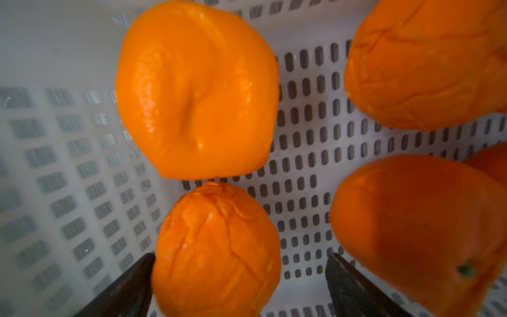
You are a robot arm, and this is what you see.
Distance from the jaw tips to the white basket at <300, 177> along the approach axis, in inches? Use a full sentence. For the fingertips to be even with the white basket at <300, 177>, the arm must advance 2.2 in.
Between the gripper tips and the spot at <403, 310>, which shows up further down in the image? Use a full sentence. The spot at <403, 310> is further down in the image.
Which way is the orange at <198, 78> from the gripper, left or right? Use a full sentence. The side of the gripper that the orange at <198, 78> is on is the left.
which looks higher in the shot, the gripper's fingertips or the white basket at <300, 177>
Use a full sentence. The white basket at <300, 177> is higher in the shot.
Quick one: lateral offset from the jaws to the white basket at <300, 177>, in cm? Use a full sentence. Relative to the jaws, the side-to-side position of the white basket at <300, 177> is 4.3 cm right.
